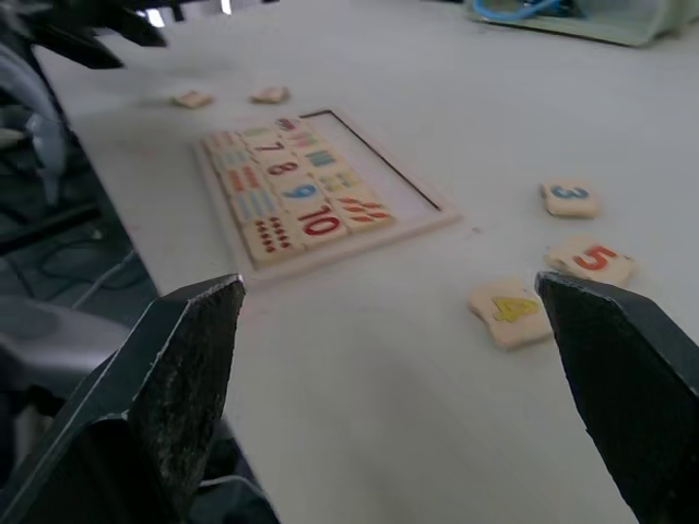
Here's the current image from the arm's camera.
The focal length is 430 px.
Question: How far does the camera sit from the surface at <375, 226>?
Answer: around 242 mm

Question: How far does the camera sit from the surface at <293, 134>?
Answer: around 341 mm

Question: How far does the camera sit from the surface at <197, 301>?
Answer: around 75 mm

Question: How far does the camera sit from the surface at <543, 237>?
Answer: around 230 mm

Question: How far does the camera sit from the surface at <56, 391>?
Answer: around 377 mm

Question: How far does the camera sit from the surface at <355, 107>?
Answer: around 383 mm

